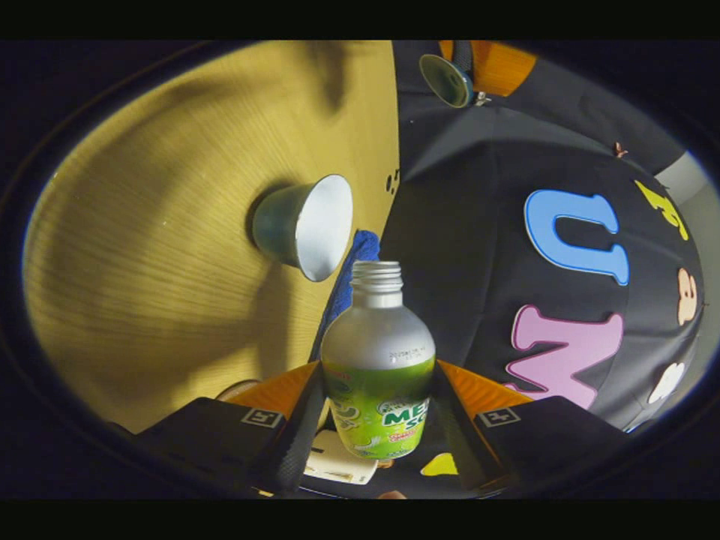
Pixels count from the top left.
Operator: How far is the point at <478, 203> to the point at <269, 285>? I need it in inches. No need to be exact. Digits only.
Robot: 17
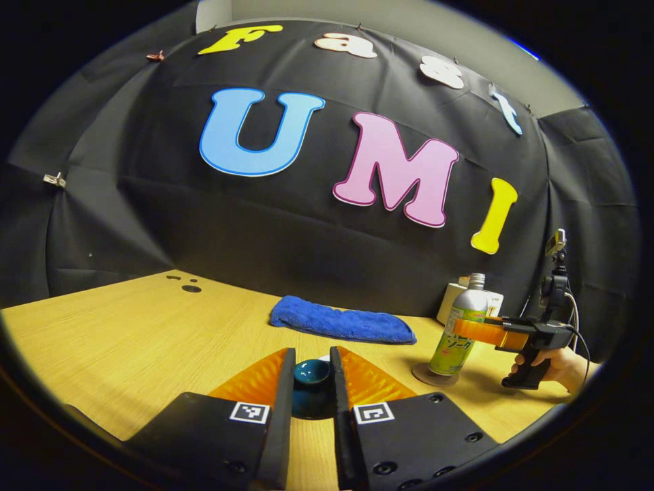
Operator: How far is the folded blue towel at <341, 320> to the point at <429, 300>? I need it in inches. No need to be exact. Digits only.
Robot: 14
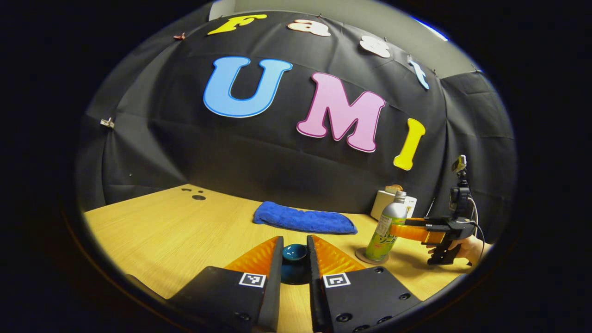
Operator: How far is the point at <293, 72> to the dark blue teacup lid at <294, 253>? I need it in inches. No need to be exact. Digits only.
Robot: 26
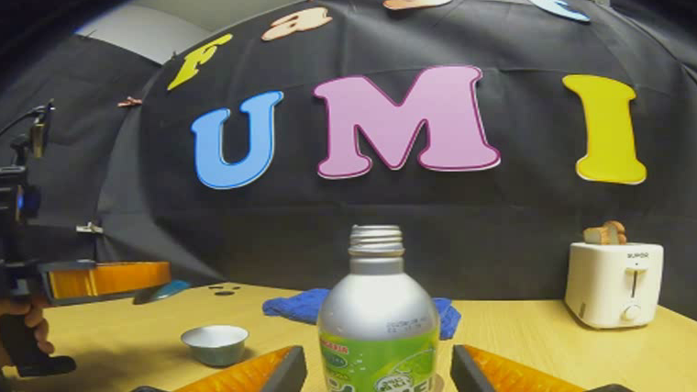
Operator: How far is the point at <510, 68> to the point at <216, 294>? I need it in inches. No need to be exact. Digits only.
Robot: 33
